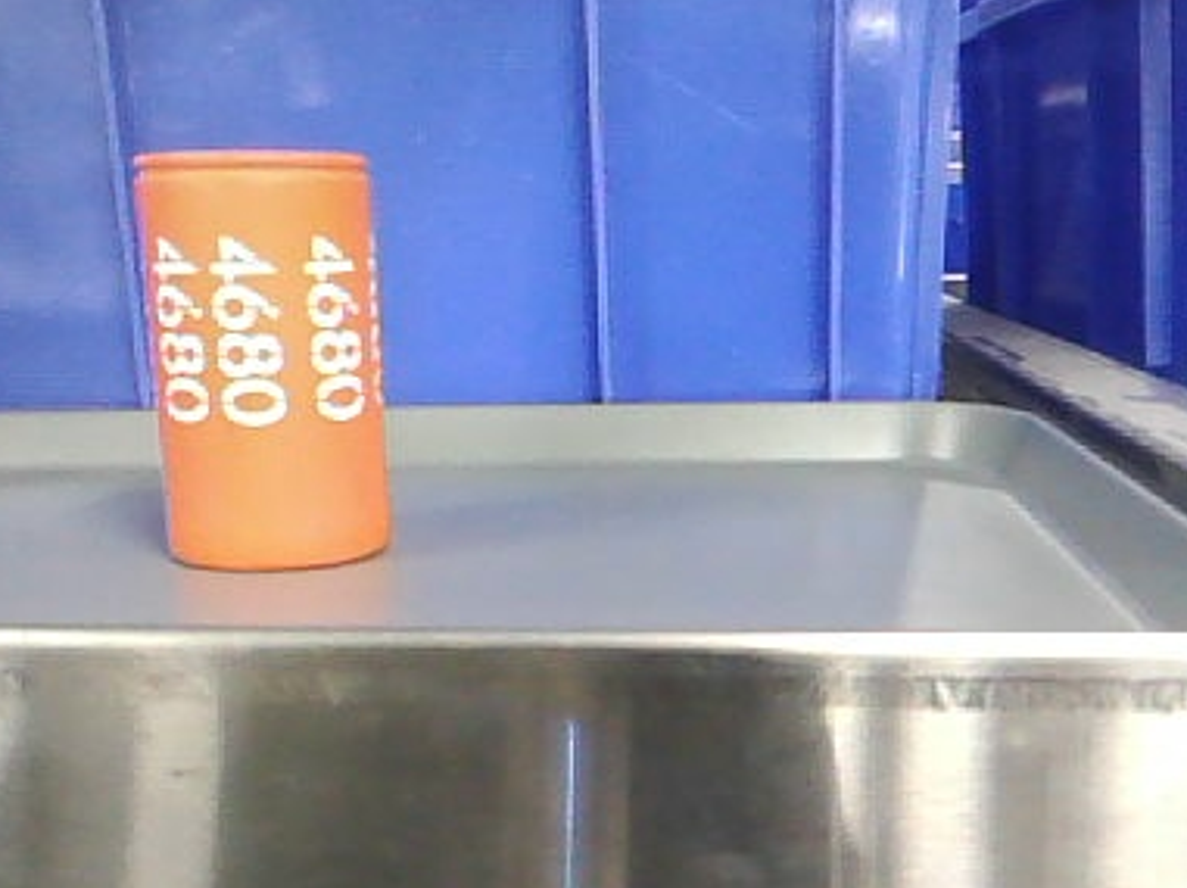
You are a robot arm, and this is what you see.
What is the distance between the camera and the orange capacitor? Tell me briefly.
29 cm from the camera.
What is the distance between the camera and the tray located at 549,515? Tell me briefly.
37 cm from the camera.
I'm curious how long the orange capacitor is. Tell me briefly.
close to 8 cm
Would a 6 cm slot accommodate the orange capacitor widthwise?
yes
